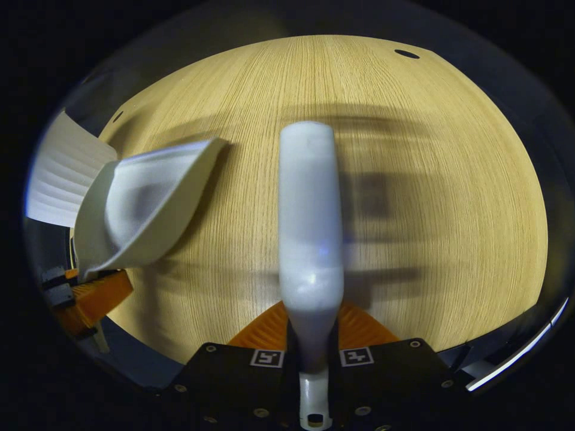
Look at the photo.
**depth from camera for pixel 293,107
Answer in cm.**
That's 18.7 cm.

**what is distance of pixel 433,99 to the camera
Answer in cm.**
15.5 cm from the camera.

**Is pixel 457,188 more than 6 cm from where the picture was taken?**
yes

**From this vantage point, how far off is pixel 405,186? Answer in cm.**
14.3 cm or so.

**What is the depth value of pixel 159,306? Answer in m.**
Somewhere near 0.173 m.

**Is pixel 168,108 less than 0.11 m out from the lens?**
no

